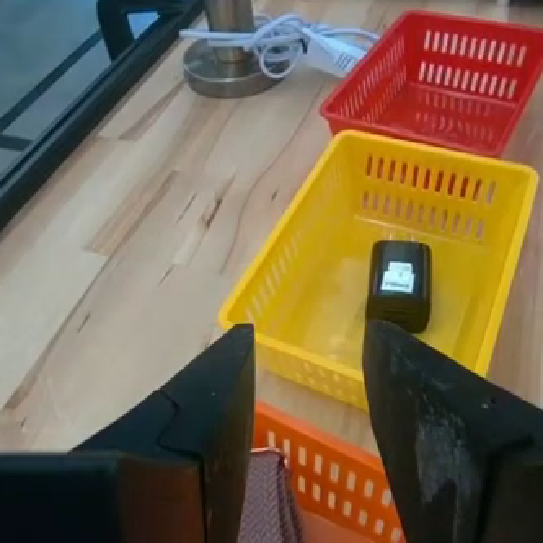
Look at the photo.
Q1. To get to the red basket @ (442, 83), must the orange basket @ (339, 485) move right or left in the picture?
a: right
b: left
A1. a

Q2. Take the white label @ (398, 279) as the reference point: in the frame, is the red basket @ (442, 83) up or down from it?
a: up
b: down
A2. a

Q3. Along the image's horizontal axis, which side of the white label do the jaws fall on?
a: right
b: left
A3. b

